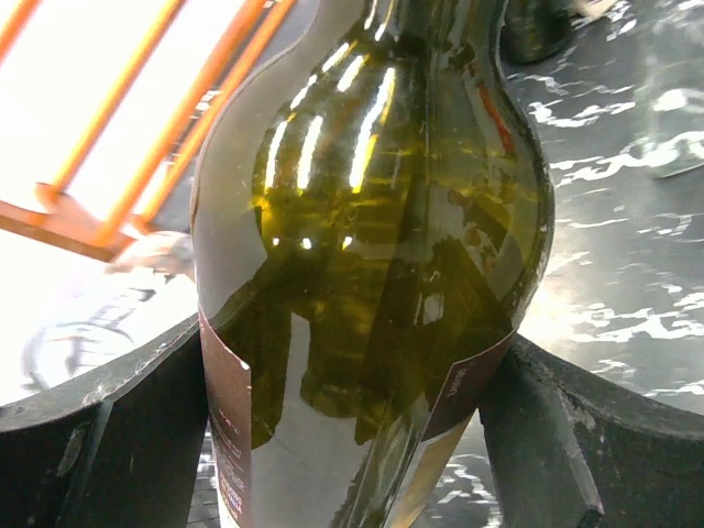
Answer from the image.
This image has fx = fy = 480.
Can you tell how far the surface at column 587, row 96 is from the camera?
41.0 cm
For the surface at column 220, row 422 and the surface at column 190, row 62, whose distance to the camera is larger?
The surface at column 190, row 62
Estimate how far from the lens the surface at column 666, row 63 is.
38.6 cm
